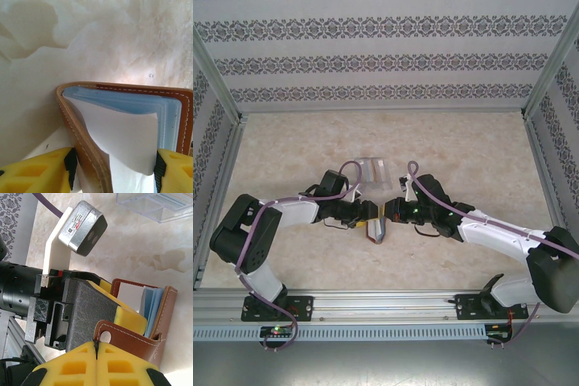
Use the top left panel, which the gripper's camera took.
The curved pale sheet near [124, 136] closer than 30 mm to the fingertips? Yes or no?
yes
